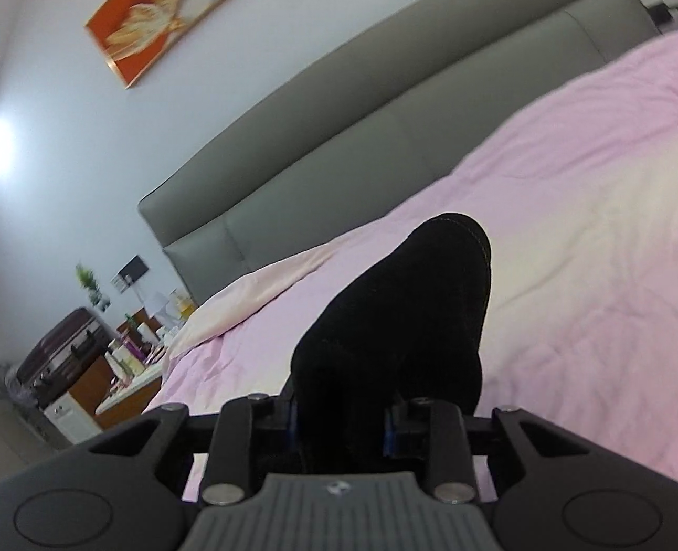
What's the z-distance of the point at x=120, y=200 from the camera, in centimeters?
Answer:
about 147.0 centimeters
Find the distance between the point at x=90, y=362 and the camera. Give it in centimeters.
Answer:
about 156.9 centimeters
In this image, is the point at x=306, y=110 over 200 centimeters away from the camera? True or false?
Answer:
false
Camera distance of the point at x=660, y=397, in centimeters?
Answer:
about 22.1 centimeters
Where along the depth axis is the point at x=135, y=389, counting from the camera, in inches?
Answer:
about 52.3 inches
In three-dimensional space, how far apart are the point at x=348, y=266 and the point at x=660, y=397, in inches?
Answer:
about 25.8 inches
